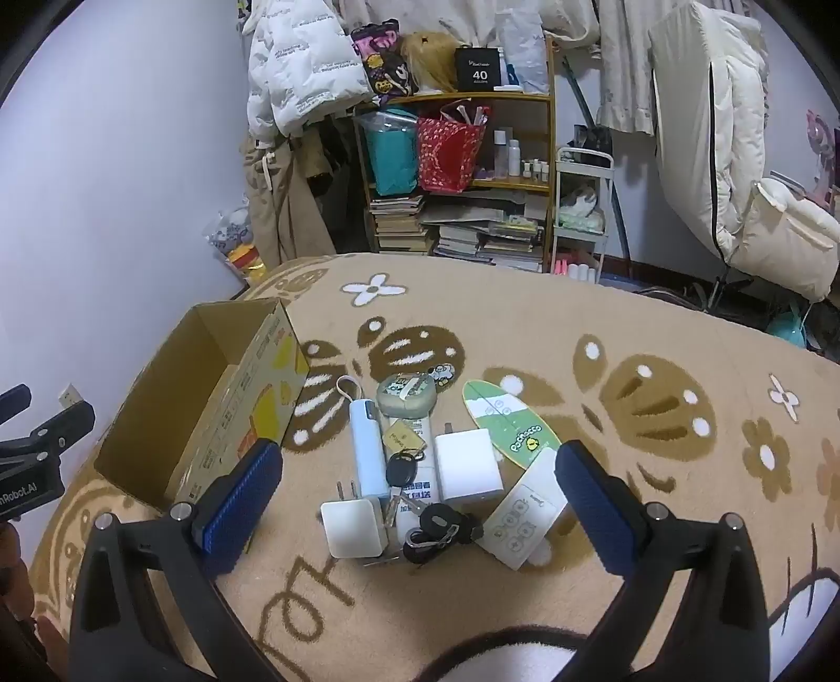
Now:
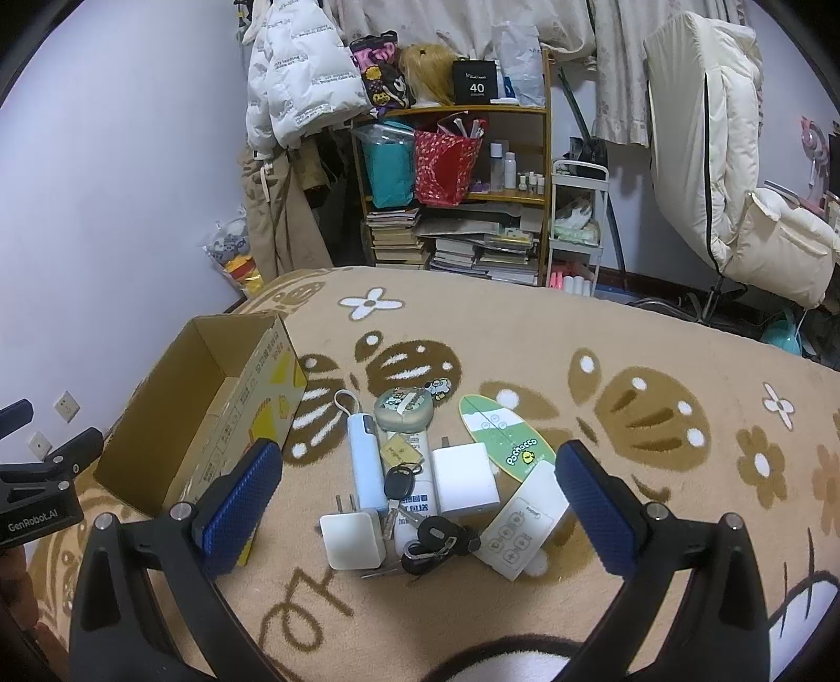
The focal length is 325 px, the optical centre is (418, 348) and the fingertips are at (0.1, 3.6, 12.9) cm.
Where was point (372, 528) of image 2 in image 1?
[374, 516]
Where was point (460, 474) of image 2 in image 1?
[463, 461]
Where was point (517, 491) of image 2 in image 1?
[521, 479]
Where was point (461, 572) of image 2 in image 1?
[464, 560]
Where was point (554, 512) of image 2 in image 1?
[558, 501]
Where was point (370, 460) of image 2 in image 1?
[372, 447]
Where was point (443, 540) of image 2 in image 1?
[445, 528]
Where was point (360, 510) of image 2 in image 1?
[362, 497]
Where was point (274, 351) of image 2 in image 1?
[275, 337]
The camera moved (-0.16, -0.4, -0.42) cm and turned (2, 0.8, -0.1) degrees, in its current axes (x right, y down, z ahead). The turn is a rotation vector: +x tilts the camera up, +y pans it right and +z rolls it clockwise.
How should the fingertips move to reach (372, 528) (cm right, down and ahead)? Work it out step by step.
In image 1: (374, 516)
Lens distortion: too large to triangulate
Depth ≈ 22.3 cm
Right of the camera ≈ -3.5 cm
Down from the camera ≈ 14.0 cm
From the fingertips = (right, down, depth) - fingertips = (-3.5, 14.0, 22.3) - (0.1, 3.6, 12.9) = (-3.6, 10.4, 9.4) cm
Is that point where the fingertips would close? no
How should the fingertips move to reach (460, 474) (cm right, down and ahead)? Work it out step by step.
In image 1: (463, 461)
Lens distortion: small
With the camera's turn undone = (463, 461) rotated by (-2, -0.8, 0.1) degrees = (459, 474)
Disparity in x = 459 - 460 = -1 px, too small to triangulate
Depth ≈ 26.6 cm
Right of the camera ≈ 3.7 cm
Down from the camera ≈ 11.0 cm
From the fingertips = (right, down, depth) - fingertips = (3.7, 11.0, 26.6) - (0.1, 3.6, 12.9) = (3.6, 7.4, 13.7) cm
Is that point where the fingertips would close? no
